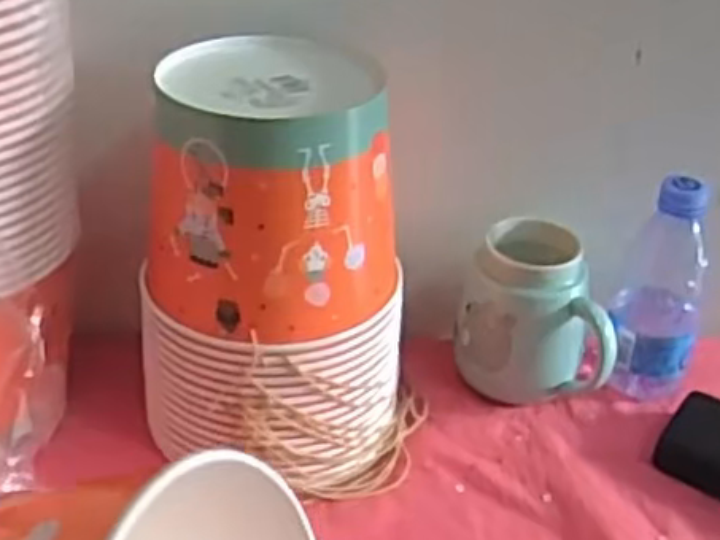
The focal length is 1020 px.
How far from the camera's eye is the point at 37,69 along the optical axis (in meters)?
0.54

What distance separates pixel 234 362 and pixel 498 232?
222 millimetres

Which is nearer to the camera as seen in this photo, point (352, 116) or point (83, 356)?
point (352, 116)

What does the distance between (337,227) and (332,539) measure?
0.19 m

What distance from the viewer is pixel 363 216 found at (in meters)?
0.59

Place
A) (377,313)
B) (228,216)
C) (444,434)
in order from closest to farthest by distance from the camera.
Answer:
(228,216), (377,313), (444,434)

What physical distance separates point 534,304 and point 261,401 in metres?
0.20

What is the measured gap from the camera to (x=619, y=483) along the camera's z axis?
65.3 cm

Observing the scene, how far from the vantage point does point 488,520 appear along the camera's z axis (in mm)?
634

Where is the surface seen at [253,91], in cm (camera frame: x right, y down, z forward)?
(-6.1, -10.2, 58.6)

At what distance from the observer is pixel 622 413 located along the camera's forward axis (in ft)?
2.37

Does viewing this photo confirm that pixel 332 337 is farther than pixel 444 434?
No

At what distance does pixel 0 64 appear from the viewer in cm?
51.9

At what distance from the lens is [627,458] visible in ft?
2.23

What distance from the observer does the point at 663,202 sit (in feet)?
2.25

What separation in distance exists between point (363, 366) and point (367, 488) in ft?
0.27

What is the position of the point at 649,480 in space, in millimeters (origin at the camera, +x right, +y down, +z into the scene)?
(189, 138, 663)

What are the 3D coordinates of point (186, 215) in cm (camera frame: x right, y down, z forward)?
(-9.5, -3.0, 56.5)

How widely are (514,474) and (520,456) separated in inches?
0.67

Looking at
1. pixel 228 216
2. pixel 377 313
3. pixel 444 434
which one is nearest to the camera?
pixel 228 216

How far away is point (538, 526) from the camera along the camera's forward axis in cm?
62.7

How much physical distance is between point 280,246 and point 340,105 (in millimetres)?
87

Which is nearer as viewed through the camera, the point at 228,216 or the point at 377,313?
the point at 228,216
